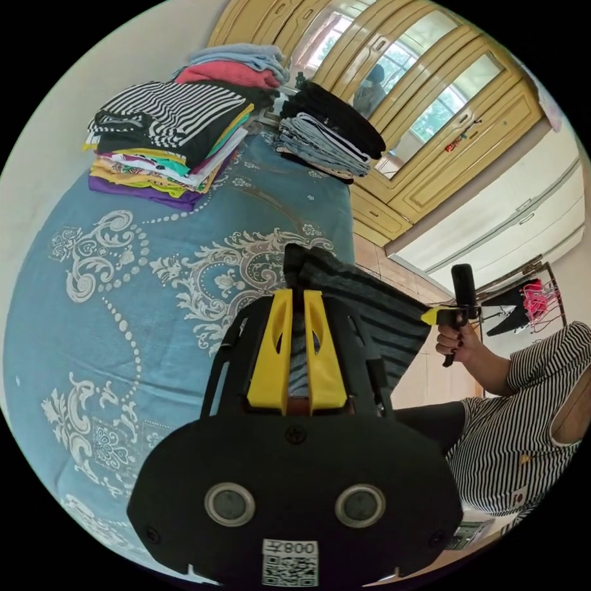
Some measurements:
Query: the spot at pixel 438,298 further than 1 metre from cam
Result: Yes.
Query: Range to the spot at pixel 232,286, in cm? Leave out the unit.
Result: 41.5
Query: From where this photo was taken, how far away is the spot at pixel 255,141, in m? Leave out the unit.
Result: 0.684
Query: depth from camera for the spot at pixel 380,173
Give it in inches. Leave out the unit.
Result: 45.0
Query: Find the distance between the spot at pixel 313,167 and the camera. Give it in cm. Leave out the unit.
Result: 75.1
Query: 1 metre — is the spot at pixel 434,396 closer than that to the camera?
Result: No.
